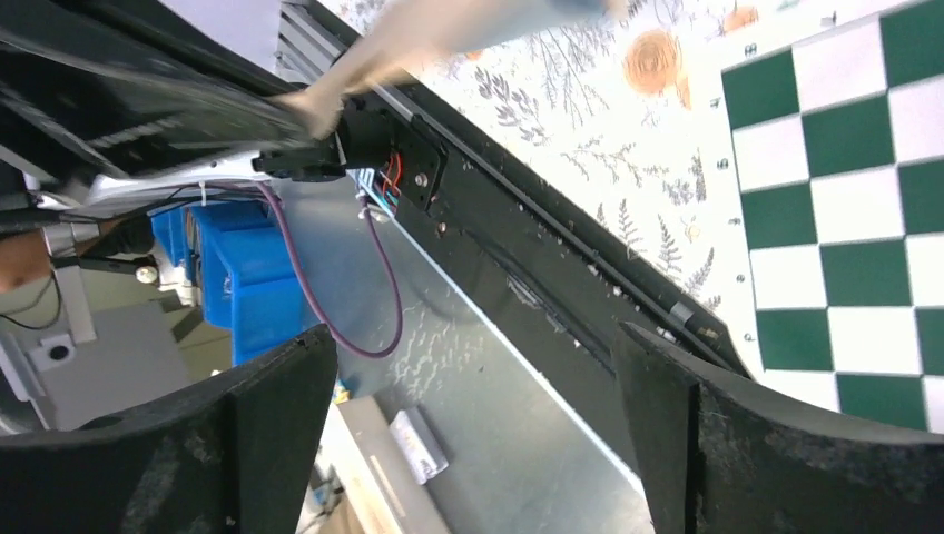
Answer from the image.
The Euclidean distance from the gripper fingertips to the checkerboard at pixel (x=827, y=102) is twenty-four centimetres.
